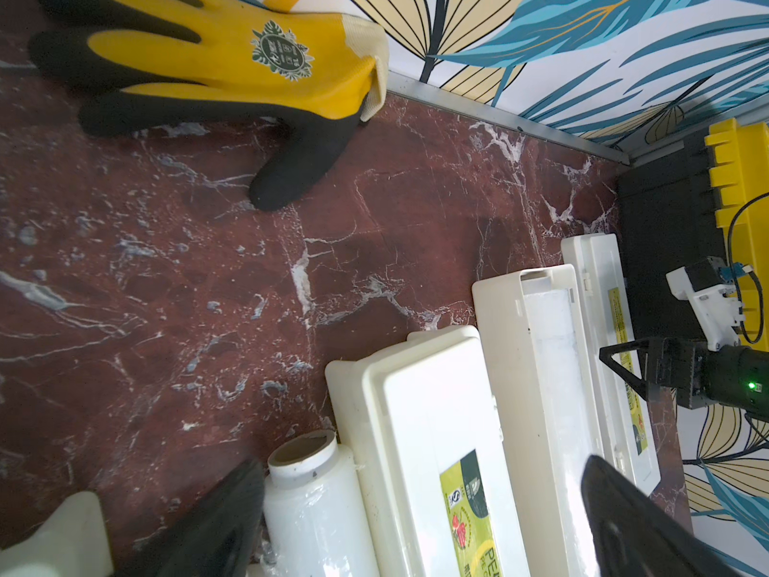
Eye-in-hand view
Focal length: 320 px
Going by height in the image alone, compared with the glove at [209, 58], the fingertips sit lower.
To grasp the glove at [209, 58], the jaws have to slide left.
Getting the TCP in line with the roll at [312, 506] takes 59 millimetres left and 90 millimetres down.
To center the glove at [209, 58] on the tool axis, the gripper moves 130 millimetres left and 116 millimetres up.
